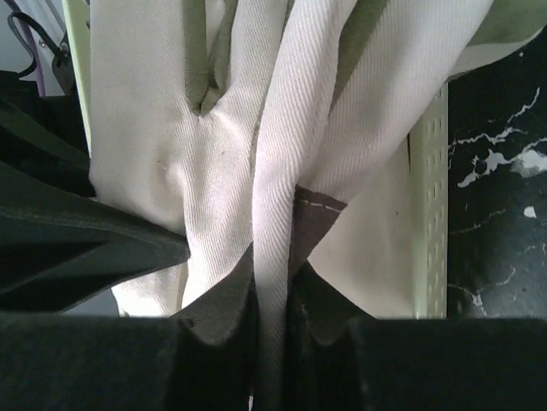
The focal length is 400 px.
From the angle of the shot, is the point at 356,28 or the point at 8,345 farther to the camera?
the point at 356,28

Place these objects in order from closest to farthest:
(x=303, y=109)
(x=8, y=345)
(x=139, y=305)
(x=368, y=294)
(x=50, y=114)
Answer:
(x=8, y=345) → (x=303, y=109) → (x=139, y=305) → (x=368, y=294) → (x=50, y=114)

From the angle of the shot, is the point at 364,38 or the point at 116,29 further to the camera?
the point at 116,29

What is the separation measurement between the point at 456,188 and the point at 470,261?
42mm

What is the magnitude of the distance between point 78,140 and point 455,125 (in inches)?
10.37

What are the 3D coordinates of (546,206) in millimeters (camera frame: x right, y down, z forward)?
(134, 0, 189)

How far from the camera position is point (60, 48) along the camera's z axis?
0.38 m

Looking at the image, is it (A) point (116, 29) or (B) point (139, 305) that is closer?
(A) point (116, 29)

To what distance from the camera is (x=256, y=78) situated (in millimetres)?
126

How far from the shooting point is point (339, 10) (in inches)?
3.75

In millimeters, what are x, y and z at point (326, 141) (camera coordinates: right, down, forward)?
(15, -18, 110)

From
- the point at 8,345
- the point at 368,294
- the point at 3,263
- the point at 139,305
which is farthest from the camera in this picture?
the point at 368,294

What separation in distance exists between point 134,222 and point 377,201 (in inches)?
4.89

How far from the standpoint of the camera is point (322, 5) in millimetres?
93

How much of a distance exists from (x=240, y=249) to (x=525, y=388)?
12.3 cm

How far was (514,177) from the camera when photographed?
194 millimetres

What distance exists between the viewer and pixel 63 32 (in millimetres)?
383

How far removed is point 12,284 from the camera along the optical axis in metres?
0.12

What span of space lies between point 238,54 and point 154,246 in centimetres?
7.6

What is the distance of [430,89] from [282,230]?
0.06m

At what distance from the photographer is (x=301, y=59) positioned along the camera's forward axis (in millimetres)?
94

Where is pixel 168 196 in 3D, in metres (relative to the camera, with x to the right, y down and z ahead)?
(-0.039, -0.003, 0.147)

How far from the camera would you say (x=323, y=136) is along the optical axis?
108 mm
